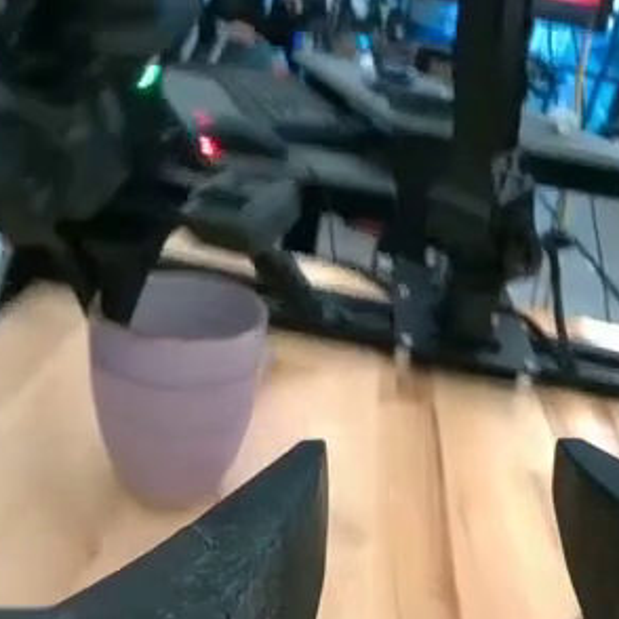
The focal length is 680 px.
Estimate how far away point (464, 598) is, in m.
0.362
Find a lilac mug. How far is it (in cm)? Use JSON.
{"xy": [173, 394], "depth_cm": 33.4}
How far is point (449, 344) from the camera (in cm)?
58.1
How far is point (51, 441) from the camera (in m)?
0.395
